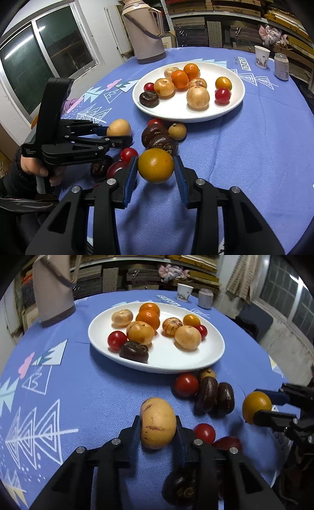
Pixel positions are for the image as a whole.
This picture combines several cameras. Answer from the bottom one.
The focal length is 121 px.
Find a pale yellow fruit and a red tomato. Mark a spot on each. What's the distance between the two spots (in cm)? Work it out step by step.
Pale yellow fruit: at (158, 423), depth ≈ 9.2 cm
Red tomato: at (186, 385), depth ≈ 13.6 cm
Offset across the image ≈ 4.5 cm
Depth offset = 13.6 - 9.2 = 4.4 cm
Straight-line distance = √(offset across the image² + depth offset²) = √(4.5² + 4.4²) = 6.3 cm
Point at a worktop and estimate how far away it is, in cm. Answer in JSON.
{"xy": [82, 392], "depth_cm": 13.8}
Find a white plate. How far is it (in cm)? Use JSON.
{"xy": [196, 361], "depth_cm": 18.6}
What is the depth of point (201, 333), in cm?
21.0
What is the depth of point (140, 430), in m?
0.105
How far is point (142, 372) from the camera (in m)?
0.167
